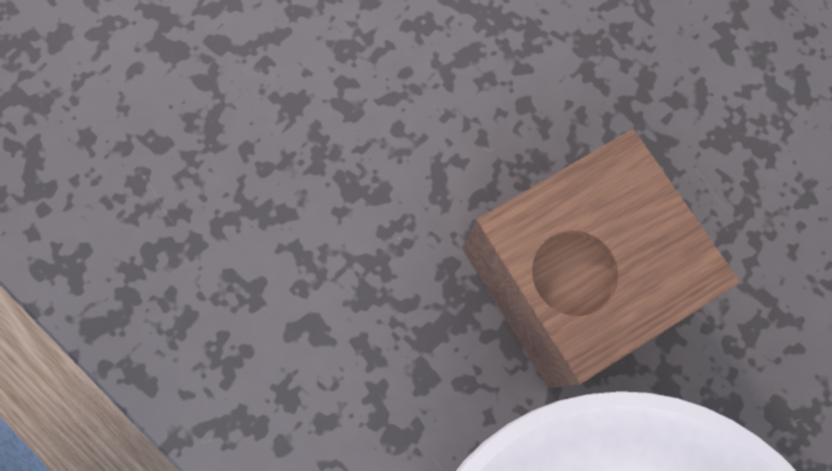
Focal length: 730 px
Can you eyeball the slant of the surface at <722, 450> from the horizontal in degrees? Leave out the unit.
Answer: 79
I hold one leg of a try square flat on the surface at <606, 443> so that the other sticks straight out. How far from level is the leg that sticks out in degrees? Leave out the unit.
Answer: 38
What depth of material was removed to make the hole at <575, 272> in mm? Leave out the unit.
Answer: 6
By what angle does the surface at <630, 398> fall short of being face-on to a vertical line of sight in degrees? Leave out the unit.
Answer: 0
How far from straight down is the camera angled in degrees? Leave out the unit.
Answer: 13
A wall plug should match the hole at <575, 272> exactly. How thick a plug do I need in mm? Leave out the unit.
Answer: 34
